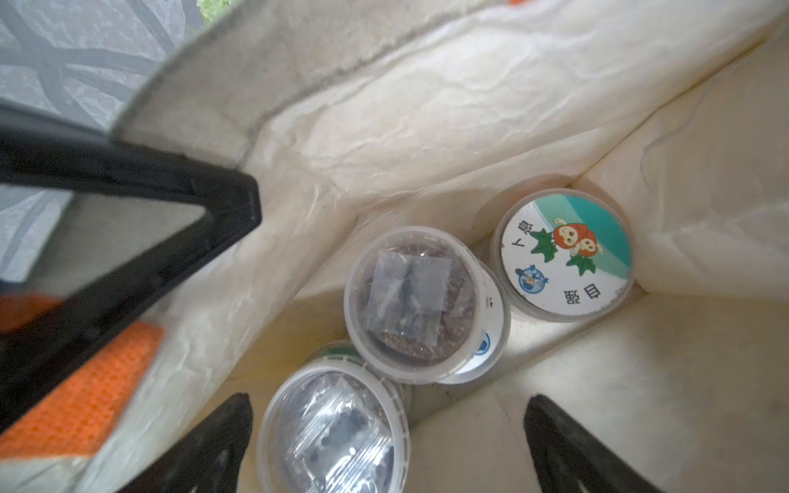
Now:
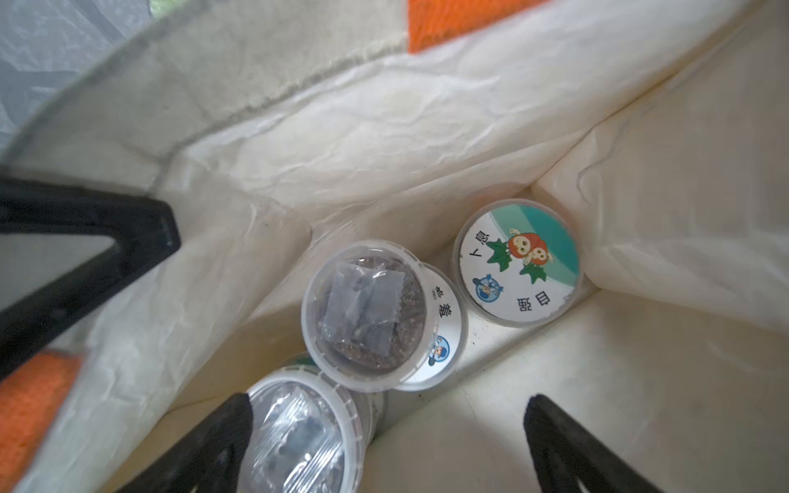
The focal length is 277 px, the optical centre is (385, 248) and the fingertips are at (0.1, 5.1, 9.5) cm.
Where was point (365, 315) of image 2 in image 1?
[410, 304]
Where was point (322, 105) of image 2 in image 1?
[407, 68]
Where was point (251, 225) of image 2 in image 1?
[313, 206]
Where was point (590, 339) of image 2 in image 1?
[637, 343]
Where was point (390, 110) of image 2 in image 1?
[473, 74]
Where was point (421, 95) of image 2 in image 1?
[508, 56]
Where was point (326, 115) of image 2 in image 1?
[408, 80]
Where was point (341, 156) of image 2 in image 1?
[412, 130]
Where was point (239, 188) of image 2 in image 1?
[307, 167]
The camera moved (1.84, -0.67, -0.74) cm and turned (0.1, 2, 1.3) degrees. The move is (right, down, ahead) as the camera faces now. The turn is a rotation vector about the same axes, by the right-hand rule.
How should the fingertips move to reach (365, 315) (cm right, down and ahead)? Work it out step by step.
In image 1: (410, 304)
Lens distortion: small
Without the rotation = (410, 304) rotated by (-0.1, -2, -1.3) degrees = (402, 304)
Parallax in x = 402 - 365 = 37 px
Pixels from centre = 402 - 385 = 17 px
Depth = (focal length × move right - pixels from centre × move ahead) / parallax = (277 × 1.84 - 17 × (-0.74)) / 37 = (509.68 - (-12.58)) / 37 = 522.26 / 37 = 14.1 cm
Right of the camera ≈ -1.0 cm
Down from the camera ≈ 3.2 cm
From the fingertips = (right, down, depth) - fingertips = (-1.0, 3.2, 14.1) - (0.1, 5.1, 9.5) = (-1.1, -1.9, 4.6) cm
If I closed now, would that point be between the fingertips? no
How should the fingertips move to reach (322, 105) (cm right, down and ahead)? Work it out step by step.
In image 1: (407, 68)
Lens distortion: small
Without the rotation = (407, 68) rotated by (-0.1, -2, -1.3) degrees = (393, 69)
Parallax in x = 393 - 322 = 71 px
Pixels from centre = 393 - 385 = 8 px
Depth = (focal length × move right - pixels from centre × move ahead) / parallax = (277 × 1.84 - 8 × (-0.74)) / 71 = (509.68 - (-5.92)) / 71 = 515.6 / 71 = 7.3 cm
Right of the camera ≈ -1.7 cm
Down from the camera ≈ -3.5 cm
From the fingertips = (right, down, depth) - fingertips = (-1.7, -3.5, 7.3) - (0.1, 5.1, 9.5) = (-1.8, -8.6, -2.2) cm
If I closed now, would that point be between the fingertips? no
